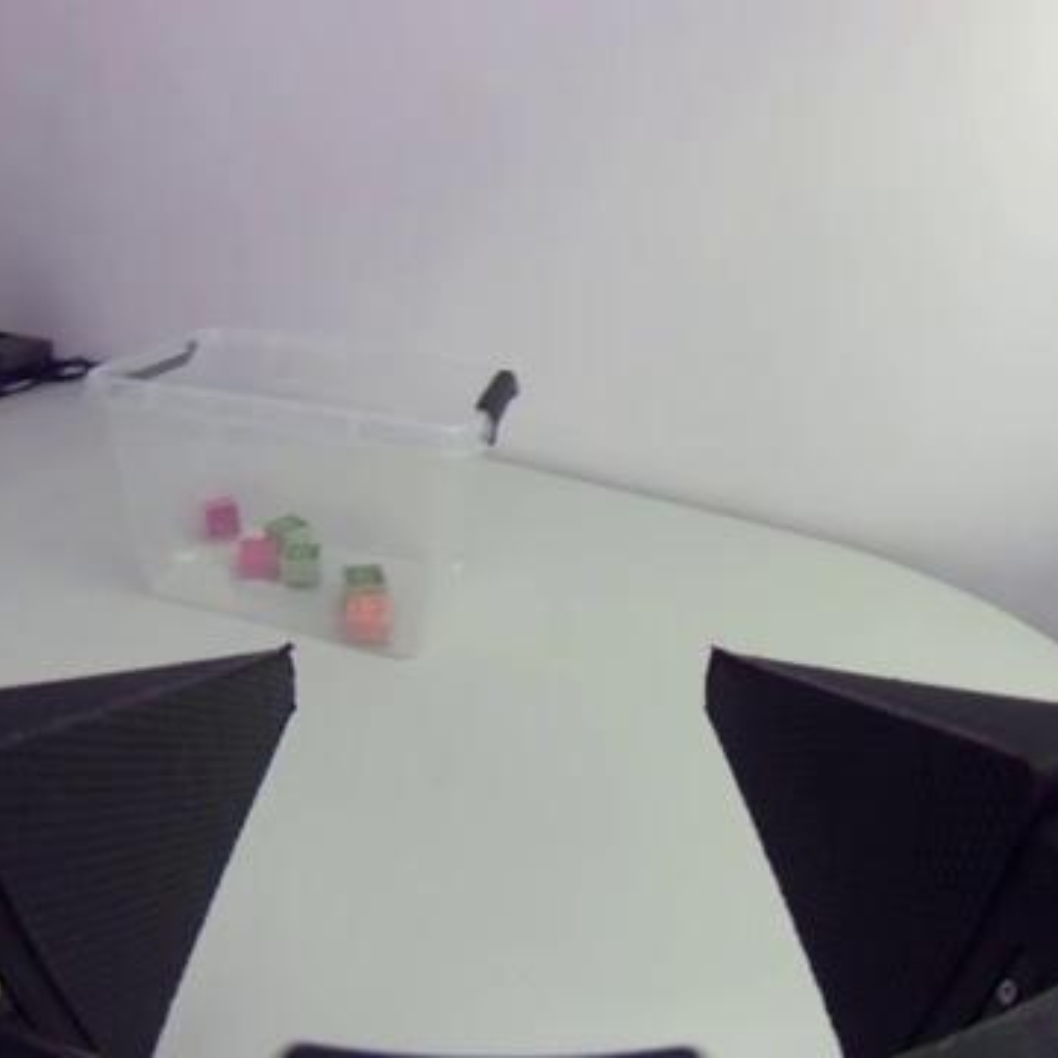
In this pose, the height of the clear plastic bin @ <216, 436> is 18.0 cm.
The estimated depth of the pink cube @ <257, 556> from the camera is 44.0 cm.
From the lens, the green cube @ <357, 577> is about 43.3 cm away.
